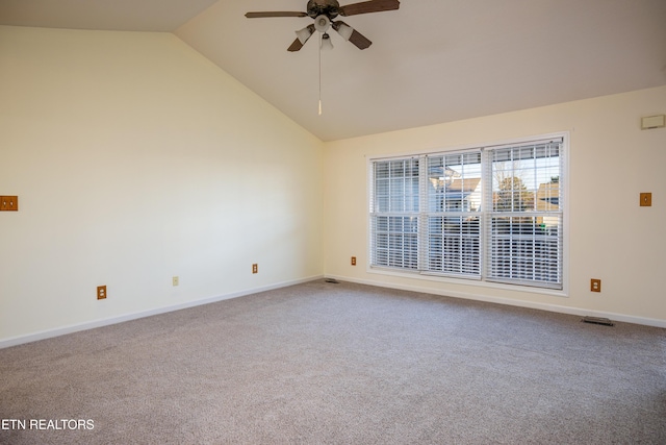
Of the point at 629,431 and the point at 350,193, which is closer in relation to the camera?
the point at 629,431

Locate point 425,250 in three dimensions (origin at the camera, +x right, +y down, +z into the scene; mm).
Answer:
(1253, 382, 4812)

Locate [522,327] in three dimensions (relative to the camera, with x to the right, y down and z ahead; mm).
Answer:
(1760, 974, 3277)

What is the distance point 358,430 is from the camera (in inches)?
68.4

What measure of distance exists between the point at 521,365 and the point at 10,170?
4200 mm

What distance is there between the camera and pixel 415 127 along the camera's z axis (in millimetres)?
4742

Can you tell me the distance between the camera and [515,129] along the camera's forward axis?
398 cm

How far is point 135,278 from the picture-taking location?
360cm

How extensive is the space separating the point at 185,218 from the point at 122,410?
2.40 m

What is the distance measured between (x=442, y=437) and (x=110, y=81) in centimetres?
396

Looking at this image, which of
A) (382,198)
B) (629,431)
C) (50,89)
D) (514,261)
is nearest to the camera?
(629,431)

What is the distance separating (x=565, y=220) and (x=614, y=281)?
28.5 inches

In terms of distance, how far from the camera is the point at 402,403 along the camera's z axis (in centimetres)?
199

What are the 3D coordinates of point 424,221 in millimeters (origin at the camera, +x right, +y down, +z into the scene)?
(1239, -14, 4812)

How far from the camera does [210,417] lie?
6.08 feet

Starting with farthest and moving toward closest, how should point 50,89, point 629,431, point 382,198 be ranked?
point 382,198 → point 50,89 → point 629,431

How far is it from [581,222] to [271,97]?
154 inches

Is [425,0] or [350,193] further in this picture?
[350,193]

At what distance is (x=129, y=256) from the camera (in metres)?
3.55

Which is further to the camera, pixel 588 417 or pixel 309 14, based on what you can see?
pixel 309 14

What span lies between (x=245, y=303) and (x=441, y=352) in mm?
2382

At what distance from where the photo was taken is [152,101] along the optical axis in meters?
3.71

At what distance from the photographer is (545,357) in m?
2.60
